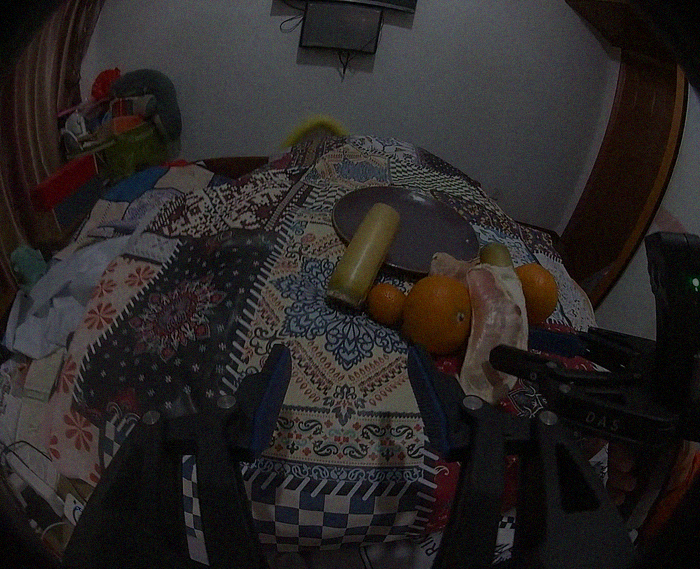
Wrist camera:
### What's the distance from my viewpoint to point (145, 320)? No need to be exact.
Estimated at 0.20 meters.

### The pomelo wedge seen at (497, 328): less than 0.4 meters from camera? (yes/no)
Yes.

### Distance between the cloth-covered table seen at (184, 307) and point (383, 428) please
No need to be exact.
They're about 0.19 meters apart.

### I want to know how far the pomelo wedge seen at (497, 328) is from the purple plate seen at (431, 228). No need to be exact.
0.21 meters

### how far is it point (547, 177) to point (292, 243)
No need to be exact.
Close to 2.14 meters.

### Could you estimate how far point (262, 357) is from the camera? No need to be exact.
Somewhere near 0.18 meters.

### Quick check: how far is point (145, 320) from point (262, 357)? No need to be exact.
About 0.13 meters.

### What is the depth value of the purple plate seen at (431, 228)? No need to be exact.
It's about 0.35 meters away.

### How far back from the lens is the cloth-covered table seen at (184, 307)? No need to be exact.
Roughly 0.20 meters from the viewpoint.

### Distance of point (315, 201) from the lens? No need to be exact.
Its depth is about 0.38 meters.

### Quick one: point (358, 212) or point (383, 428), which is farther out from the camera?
Point (358, 212) is the farther one.

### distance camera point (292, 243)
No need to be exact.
Looks like 0.28 meters.

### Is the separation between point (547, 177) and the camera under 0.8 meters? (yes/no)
No.

